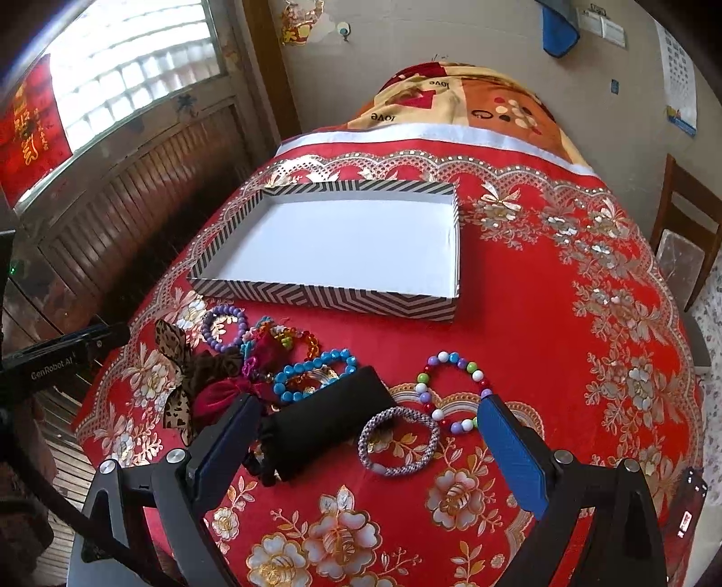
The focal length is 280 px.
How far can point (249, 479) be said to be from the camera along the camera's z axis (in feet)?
0.64

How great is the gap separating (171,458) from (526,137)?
0.65 meters

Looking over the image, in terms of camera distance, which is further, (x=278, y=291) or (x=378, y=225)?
(x=378, y=225)

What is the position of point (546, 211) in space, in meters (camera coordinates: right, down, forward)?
(0.298, -0.177, 0.355)

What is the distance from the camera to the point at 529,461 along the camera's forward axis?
0.220 feet

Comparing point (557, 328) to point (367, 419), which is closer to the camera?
point (367, 419)

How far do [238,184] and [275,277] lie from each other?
0.55m

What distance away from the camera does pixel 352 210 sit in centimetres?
39.9

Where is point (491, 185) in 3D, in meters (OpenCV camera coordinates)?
(0.218, -0.230, 0.397)

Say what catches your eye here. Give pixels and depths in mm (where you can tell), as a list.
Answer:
- leopard-print bow (173, 341): 253 mm
- wooden chair (686, 217)
- red cloth (564, 339): 229 mm
- lilac woven bangle (397, 440)
- purple bead bracelet (224, 328)
- shallow black-and-white striped box (316, 296): 273 mm

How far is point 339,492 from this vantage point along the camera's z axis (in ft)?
0.60

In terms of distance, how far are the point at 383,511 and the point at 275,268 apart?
0.30 m

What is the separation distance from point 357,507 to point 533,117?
2.589 ft

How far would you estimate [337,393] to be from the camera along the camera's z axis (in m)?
0.21

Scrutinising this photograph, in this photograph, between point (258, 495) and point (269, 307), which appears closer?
point (258, 495)

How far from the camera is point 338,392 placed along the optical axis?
0.690 ft

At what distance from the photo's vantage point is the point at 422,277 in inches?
11.85

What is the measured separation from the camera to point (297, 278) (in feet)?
1.07
